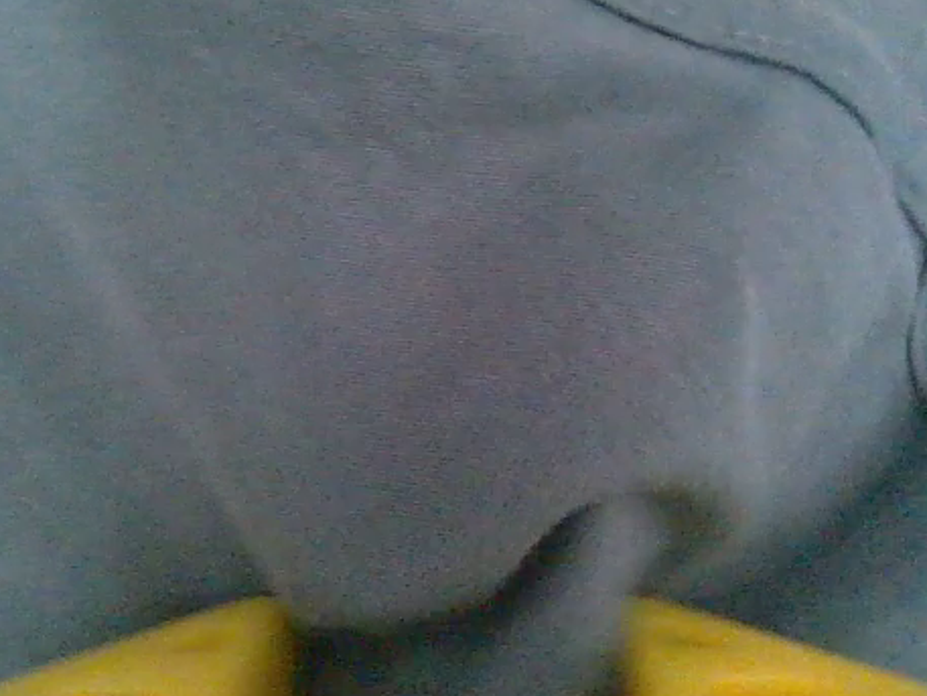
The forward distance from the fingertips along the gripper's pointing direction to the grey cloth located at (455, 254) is 1.2 centimetres.
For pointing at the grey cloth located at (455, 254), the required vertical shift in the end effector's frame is up.
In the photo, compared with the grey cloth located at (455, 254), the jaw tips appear lower.
